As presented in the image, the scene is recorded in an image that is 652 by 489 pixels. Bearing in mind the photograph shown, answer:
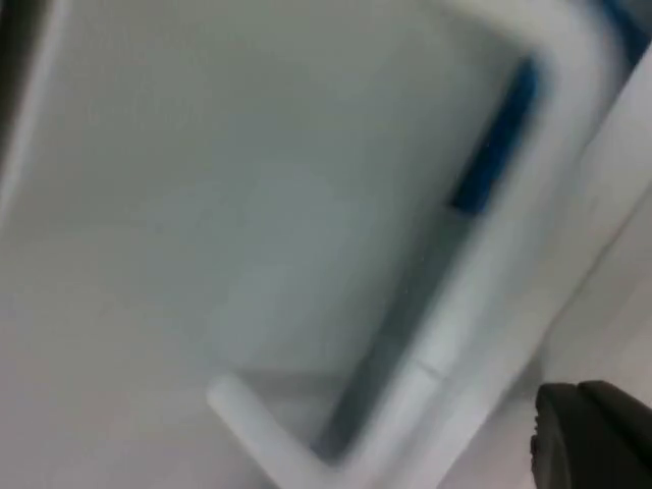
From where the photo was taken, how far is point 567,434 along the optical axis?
9.8 cm

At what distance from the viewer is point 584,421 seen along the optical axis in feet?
0.328

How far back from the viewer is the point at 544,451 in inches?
4.53

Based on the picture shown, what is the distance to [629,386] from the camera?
17.6 cm

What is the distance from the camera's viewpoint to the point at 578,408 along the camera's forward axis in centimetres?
10.5
